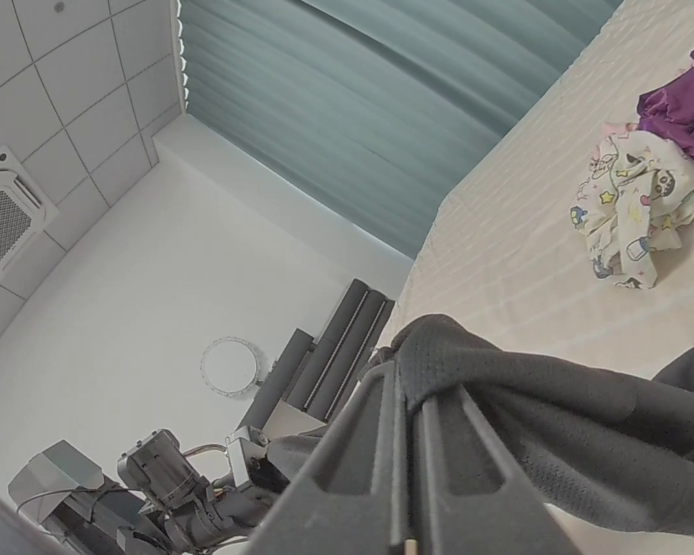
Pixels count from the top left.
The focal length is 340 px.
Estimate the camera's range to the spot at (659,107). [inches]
Roughly 11.4 inches from the viewpoint.

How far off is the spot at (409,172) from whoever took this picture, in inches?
The spot at (409,172) sits about 91.8 inches away.

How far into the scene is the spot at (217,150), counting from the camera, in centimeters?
I'd estimate 308.9 centimeters.

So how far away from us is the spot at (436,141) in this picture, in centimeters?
That's 196.7 centimeters.

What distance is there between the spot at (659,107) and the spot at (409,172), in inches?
It's about 83.3 inches.

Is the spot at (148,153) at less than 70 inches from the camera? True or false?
false

